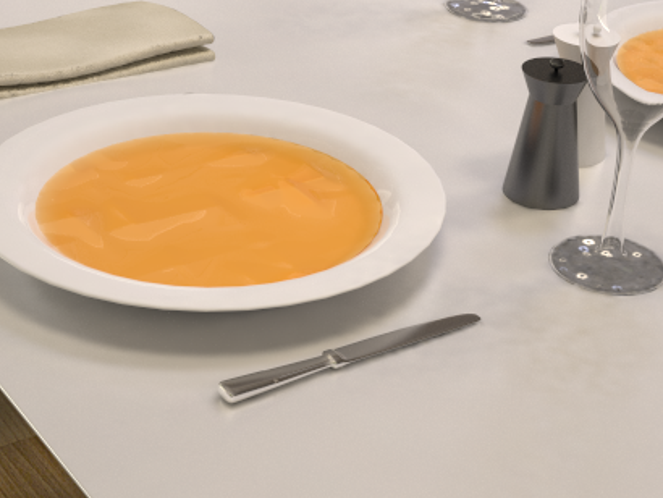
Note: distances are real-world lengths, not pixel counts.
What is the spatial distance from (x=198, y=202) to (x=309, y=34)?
39 centimetres

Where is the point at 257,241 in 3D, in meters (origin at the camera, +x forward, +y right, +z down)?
(0.95, -0.05, 0.00)

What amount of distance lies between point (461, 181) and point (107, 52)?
1.12 ft

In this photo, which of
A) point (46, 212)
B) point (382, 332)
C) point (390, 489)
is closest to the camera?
point (390, 489)

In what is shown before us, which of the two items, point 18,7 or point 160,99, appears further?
point 18,7

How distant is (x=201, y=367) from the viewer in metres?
0.86

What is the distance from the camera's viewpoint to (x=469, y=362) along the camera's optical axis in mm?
873

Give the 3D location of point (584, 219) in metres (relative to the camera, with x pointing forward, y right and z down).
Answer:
(1.05, 0.19, -0.02)

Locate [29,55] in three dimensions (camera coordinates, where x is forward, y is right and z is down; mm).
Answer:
(1226, -251, -162)

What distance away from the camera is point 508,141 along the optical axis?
116 centimetres

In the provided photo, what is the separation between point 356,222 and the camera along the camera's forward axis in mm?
985

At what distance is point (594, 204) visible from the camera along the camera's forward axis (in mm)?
1068

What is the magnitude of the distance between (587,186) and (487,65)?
0.25 m

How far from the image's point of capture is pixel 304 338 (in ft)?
2.92

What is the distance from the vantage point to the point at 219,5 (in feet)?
4.60

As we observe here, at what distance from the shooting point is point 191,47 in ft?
4.21

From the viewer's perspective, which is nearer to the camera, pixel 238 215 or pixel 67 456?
pixel 67 456

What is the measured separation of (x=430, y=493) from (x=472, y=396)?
0.31 feet

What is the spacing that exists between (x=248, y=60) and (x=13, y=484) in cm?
89

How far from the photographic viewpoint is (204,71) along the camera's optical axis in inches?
49.4

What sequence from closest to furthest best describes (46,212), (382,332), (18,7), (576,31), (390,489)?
(390,489)
(382,332)
(46,212)
(576,31)
(18,7)

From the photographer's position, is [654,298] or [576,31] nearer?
[654,298]

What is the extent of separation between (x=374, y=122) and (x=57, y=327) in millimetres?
385
